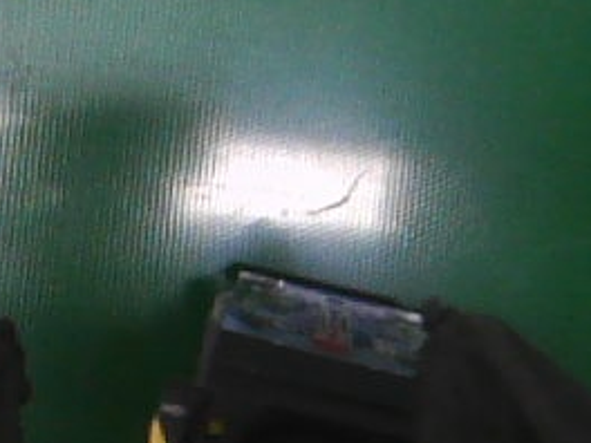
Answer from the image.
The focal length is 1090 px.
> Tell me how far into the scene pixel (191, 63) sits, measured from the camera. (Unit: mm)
Its depth is about 184 millimeters.
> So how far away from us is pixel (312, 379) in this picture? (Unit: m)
I'd say 0.152 meters.
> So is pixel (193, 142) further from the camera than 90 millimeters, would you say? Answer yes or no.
Yes
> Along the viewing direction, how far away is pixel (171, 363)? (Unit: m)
It's 0.187 meters away.
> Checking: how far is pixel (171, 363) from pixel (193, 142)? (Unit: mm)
It comes to 38 millimeters.
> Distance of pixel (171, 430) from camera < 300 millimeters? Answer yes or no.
Yes
